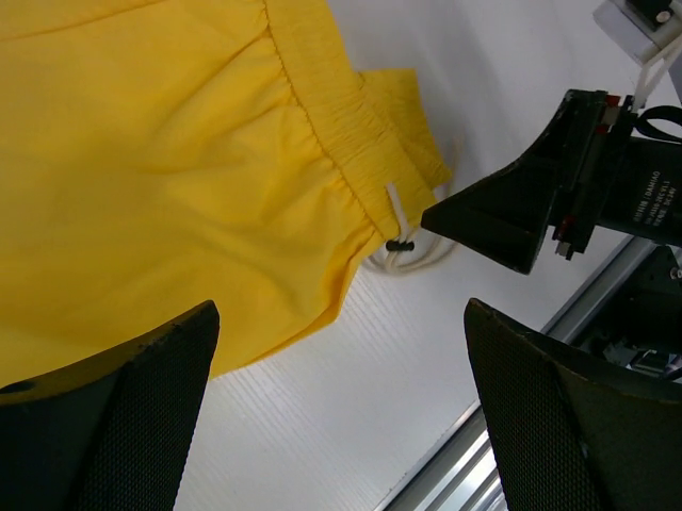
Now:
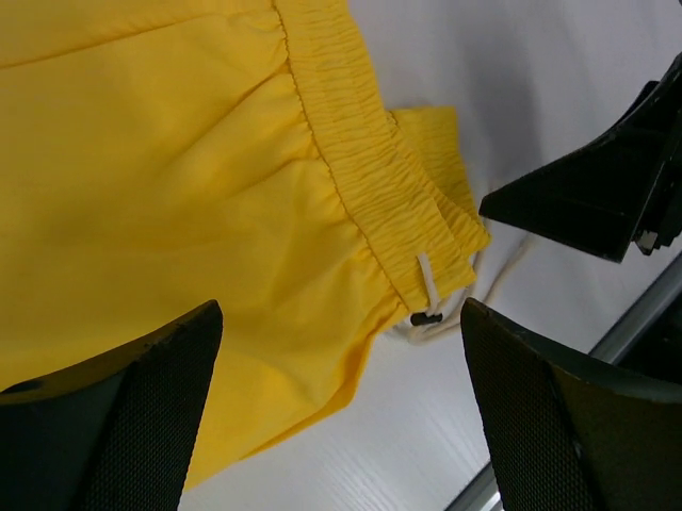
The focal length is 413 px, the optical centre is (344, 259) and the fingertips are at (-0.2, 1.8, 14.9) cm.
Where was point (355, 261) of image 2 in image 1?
[332, 189]
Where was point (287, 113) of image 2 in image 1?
[270, 69]
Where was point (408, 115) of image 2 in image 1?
[373, 72]
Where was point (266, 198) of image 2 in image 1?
[254, 135]
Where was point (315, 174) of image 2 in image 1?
[295, 117]
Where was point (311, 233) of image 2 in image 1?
[294, 165]
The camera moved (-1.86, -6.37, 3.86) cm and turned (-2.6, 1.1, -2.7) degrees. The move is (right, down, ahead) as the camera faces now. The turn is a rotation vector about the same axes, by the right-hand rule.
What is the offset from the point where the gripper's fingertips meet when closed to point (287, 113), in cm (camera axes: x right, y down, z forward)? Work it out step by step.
In image 1: (270, 69)
Lens distortion: small
Without the rotation = (270, 69) rotated by (2.6, -1.1, 2.7) degrees = (270, 41)
Parallax in y = 41 − 113 = -72 px
Pixels from centre = 41 − 259 = -218 px
Depth = (focal length × move down − pixels from centre × move ahead) / parallax = (413 × (-6.37) − (-218) × 3.86) / (-72) = (-2630.81 − (-841.48)) / (-72) = -1789.33 / (-72) = 24.9 cm
Right of the camera = (x − centre x) × depth / focal length = (287 − 344) × 24.9 / 413 = -3.4 cm
Down from the camera = (y − centre y) × depth / focal length = (113 − 259) × 24.9 / 413 = -8.8 cm
Offset = (right, down, depth) − fingertips = (-3.4, -8.8, 24.9) − (-0.2, 1.8, 14.9) = (-3.2, -10.6, 10.0) cm
Between the fingers? no
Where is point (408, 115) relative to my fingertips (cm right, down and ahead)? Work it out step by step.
In image 1: (373, 72)
Lens distortion: small
Without the rotation = (373, 72) rotated by (2.6, -1.1, 2.7) degrees = (375, 51)
Parallax in y = 51 − 115 = -64 px
Pixels from centre = 51 − 259 = -208 px
Depth = (focal length × move down − pixels from centre × move ahead) / parallax = (413 × (-6.37) − (-208) × 3.86) / (-64) = (-2630.81 − (-802.88)) / (-64) = -1827.93 / (-64) = 28.6 cm
Right of the camera = (x − centre x) × depth / focal length = (408 − 344) × 28.6 / 413 = 4.4 cm
Down from the camera = (y − centre y) × depth / focal length = (115 − 259) × 28.6 / 413 = -10.0 cm
Offset = (right, down, depth) − fingertips = (4.4, -10.0, 28.6) − (-0.2, 1.8, 14.9) = (4.6, -11.8, 13.7) cm
Between the fingers? no
